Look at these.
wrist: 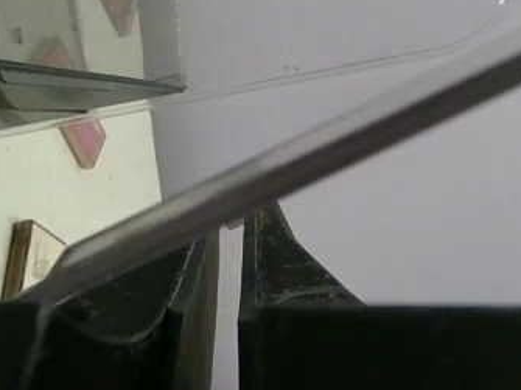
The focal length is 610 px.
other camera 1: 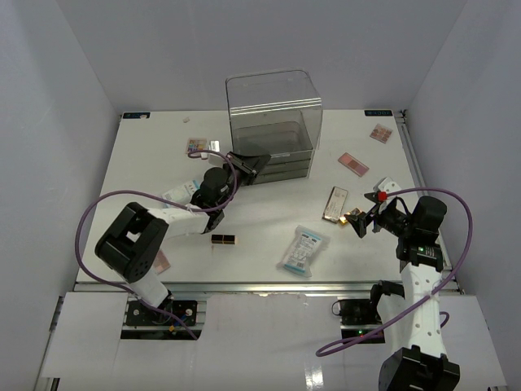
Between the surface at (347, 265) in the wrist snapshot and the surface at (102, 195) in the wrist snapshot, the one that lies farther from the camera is the surface at (347, 265) in the wrist snapshot.
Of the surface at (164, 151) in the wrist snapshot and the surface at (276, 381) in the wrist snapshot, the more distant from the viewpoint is the surface at (164, 151) in the wrist snapshot.
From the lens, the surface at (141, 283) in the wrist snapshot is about 9 centimetres away.
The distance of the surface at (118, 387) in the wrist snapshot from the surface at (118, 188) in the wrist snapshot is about 55 centimetres.
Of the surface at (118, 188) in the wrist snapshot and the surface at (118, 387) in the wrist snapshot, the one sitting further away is the surface at (118, 188) in the wrist snapshot.
